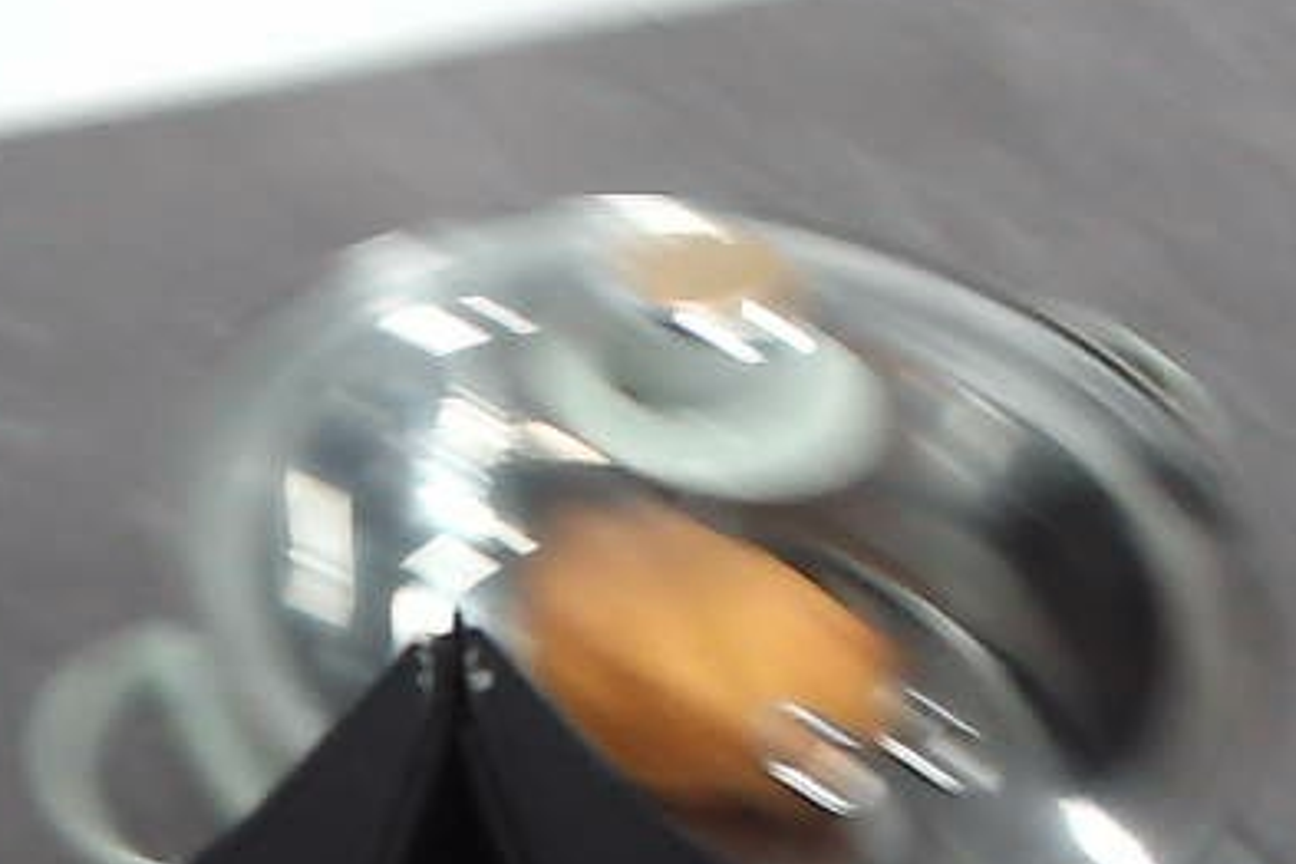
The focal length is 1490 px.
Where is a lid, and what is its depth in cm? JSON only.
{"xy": [862, 549], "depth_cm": 42.8}
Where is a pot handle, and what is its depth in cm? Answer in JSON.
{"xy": [156, 664], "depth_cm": 31.8}
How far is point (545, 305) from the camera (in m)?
0.42
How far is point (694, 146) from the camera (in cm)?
74.8
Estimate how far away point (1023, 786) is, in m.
0.38
